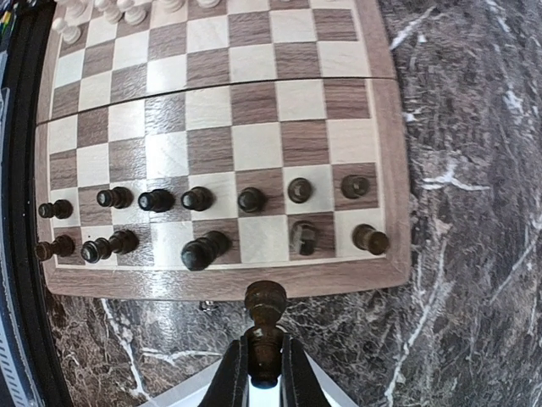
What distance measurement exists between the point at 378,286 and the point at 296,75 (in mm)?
151

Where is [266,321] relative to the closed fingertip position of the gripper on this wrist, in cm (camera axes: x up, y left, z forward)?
(1.1, -0.1, 0.3)

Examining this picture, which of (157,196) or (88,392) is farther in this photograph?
(88,392)

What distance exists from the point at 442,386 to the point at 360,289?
6.32 inches

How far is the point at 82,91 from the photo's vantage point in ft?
0.611

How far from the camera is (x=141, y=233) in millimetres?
187

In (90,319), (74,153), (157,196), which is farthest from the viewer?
(90,319)

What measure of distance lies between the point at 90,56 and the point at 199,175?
0.141 metres

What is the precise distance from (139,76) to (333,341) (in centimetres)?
24.9

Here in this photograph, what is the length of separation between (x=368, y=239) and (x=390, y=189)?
45mm

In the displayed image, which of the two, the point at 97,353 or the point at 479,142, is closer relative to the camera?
the point at 479,142

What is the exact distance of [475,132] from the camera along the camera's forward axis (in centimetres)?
19.8

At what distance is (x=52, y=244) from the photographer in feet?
0.560

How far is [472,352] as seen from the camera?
0.202 metres

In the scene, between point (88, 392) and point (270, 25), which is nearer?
point (270, 25)

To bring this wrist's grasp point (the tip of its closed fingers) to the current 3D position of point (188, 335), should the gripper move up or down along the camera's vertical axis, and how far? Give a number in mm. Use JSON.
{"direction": "down", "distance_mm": 54}

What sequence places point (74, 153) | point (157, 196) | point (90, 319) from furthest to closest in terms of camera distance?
point (90, 319) → point (74, 153) → point (157, 196)

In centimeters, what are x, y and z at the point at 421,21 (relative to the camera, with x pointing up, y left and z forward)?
(16.3, -14.1, 19.7)

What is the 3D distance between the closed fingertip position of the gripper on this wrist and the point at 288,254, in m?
0.093

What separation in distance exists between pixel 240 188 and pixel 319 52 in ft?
0.355

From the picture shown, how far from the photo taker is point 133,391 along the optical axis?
0.714 feet

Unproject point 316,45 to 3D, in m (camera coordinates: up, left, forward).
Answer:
(0.109, -0.036, 0.178)

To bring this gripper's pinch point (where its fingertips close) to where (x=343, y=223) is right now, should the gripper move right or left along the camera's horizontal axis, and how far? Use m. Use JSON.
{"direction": "right", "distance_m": 0.051}

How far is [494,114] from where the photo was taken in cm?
19.6

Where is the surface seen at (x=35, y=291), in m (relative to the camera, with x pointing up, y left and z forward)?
(-0.087, 0.228, 0.220)

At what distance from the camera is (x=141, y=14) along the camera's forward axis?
17.8cm

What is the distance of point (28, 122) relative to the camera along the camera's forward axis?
216mm
